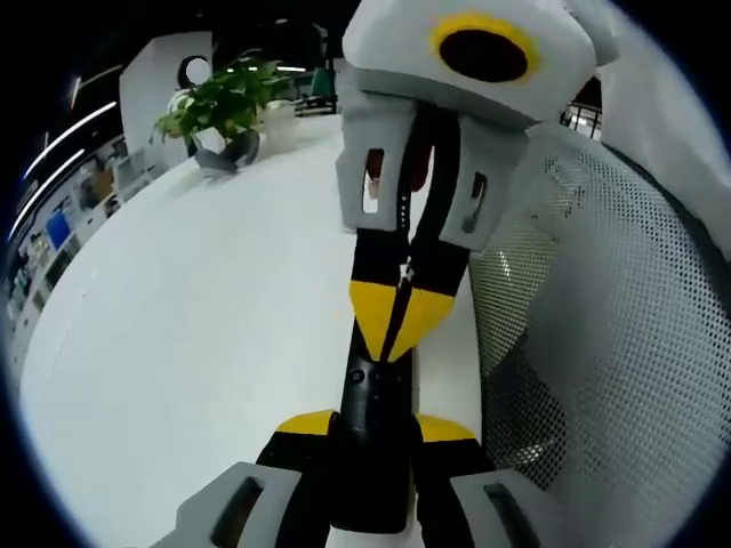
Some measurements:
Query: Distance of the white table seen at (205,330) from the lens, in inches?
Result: About 6.3in from the camera.
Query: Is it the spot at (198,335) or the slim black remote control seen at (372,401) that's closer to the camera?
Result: The slim black remote control seen at (372,401) is closer.
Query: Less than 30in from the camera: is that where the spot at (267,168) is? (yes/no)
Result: Yes.
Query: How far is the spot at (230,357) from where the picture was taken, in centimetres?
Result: 14.6cm from the camera.
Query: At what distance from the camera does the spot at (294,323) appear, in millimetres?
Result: Maybe 168mm.
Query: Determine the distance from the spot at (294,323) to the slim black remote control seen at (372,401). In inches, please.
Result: Just about 3.3in.
